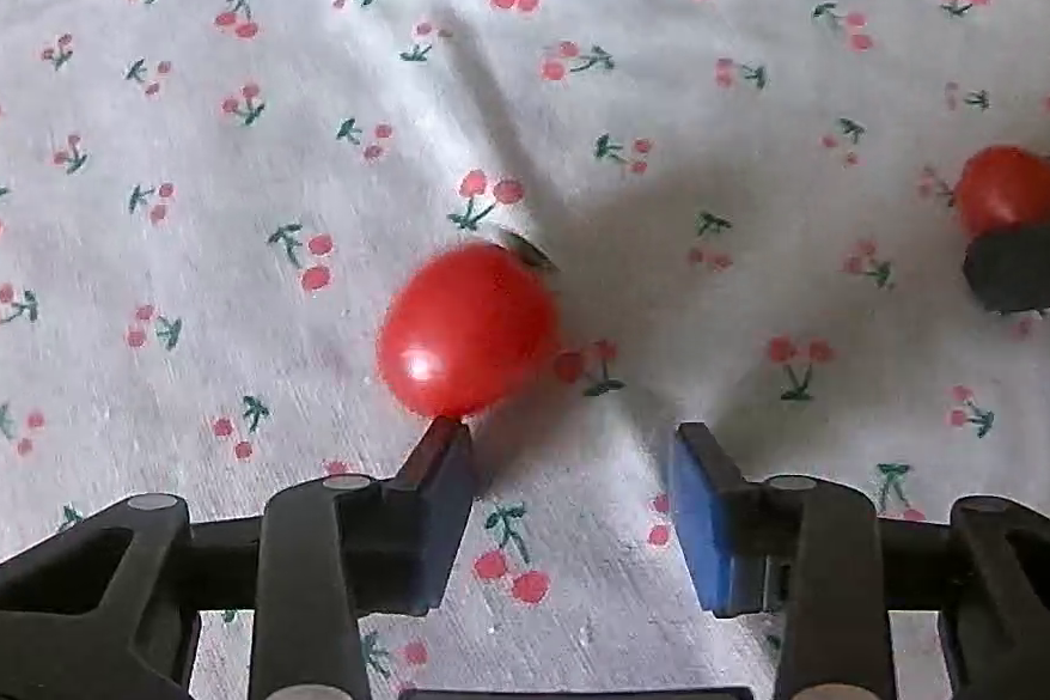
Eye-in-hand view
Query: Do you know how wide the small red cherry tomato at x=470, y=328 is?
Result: Around 3.6 cm, I'd say.
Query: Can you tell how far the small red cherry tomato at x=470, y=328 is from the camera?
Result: Its depth is about 16.0 cm.
